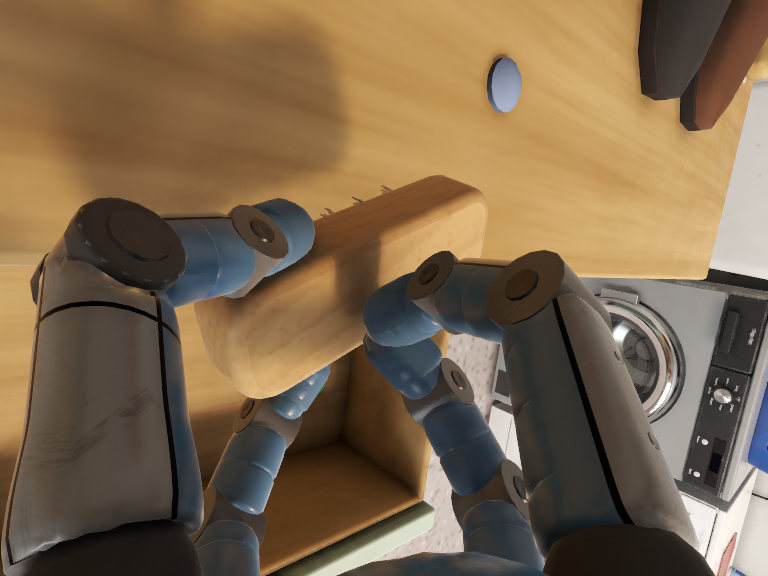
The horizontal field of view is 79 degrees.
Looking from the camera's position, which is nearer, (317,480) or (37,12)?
(37,12)

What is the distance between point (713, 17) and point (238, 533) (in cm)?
43.3

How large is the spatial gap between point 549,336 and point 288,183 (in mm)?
133

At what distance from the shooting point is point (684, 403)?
1.435 meters

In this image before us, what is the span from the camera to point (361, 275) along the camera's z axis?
120 millimetres

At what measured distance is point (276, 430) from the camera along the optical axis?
12.4cm

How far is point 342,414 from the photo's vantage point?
45.6cm

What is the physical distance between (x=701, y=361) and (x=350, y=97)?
62.43 inches

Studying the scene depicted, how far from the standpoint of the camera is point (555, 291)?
0.068 m

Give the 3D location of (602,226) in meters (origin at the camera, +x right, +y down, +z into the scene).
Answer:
(0.173, -0.049, 0.367)

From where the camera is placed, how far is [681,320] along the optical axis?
4.724 ft

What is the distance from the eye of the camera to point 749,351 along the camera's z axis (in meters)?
1.315

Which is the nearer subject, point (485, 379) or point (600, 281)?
point (600, 281)

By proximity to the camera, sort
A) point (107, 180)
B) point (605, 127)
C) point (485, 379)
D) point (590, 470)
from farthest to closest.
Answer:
point (485, 379), point (605, 127), point (107, 180), point (590, 470)

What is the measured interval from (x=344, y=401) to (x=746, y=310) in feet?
4.511

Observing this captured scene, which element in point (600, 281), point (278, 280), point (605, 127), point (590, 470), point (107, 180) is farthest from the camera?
point (600, 281)

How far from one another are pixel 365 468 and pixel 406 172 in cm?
29.6

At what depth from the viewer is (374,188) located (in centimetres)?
20.2

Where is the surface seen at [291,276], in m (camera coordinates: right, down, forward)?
(-0.021, -0.003, 0.104)

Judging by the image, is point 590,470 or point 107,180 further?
point 107,180

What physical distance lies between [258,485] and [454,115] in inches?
7.33

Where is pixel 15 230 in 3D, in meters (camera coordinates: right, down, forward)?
(-0.097, -0.015, 0.123)

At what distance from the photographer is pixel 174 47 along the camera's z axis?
5.47 inches
